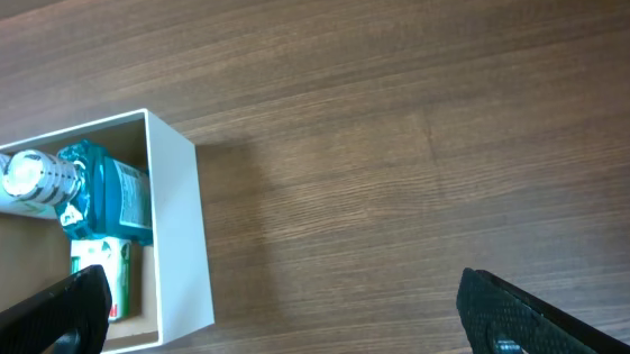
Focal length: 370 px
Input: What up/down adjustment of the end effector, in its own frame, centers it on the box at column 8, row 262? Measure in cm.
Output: 17.2 centimetres down
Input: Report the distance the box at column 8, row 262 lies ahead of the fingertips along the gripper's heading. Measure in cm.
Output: approximately 19.8 centimetres
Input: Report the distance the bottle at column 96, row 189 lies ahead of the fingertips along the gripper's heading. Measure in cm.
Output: approximately 15.7 centimetres
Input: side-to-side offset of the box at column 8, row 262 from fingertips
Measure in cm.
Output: 27.6 centimetres to the left
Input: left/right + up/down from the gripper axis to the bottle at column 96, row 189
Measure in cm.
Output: 14.5 centimetres to the left and 6.5 centimetres down
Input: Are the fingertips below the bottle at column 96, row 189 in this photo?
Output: yes
